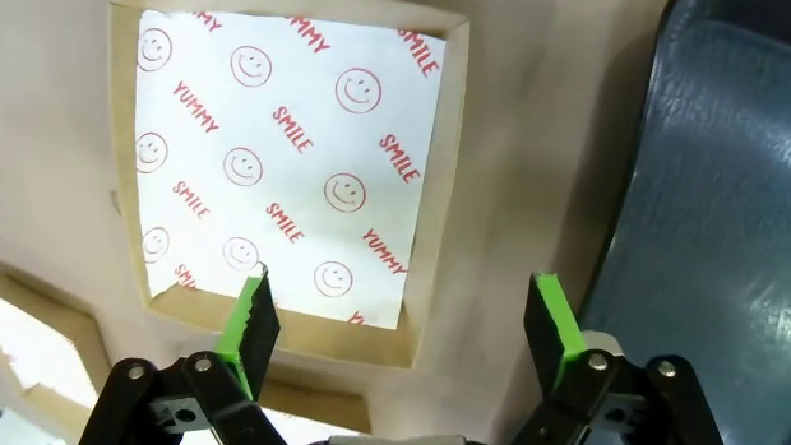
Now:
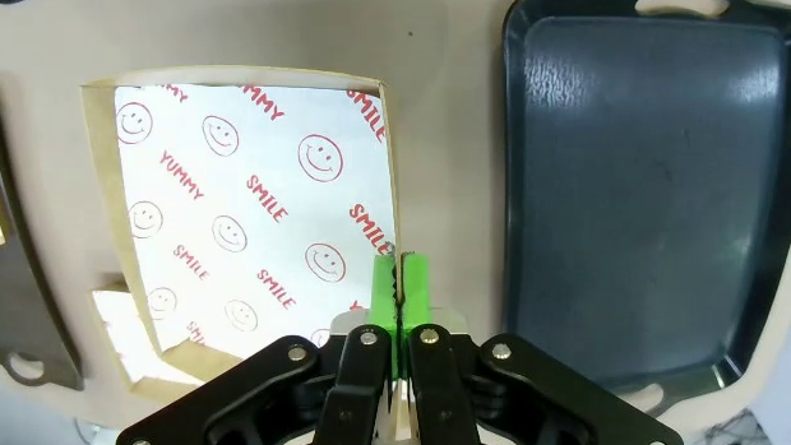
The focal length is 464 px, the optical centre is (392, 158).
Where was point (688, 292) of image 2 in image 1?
[742, 428]
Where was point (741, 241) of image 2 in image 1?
out of view
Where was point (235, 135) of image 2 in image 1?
moved
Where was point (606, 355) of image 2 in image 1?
out of view
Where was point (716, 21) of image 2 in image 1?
out of view
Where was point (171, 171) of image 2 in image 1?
moved
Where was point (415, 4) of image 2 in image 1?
out of view
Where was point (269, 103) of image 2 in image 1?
moved
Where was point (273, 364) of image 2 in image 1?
on the gripper
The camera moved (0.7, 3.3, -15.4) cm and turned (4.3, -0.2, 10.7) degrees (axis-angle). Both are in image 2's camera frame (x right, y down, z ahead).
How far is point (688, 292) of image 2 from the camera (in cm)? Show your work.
Same point in image 1: (742, 428)
Lens distortion: too large to triangulate
Depth: about 35.9 cm
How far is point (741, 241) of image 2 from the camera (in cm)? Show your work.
Same point in image 1: out of view, so can't triangulate
Depth: about 34.1 cm
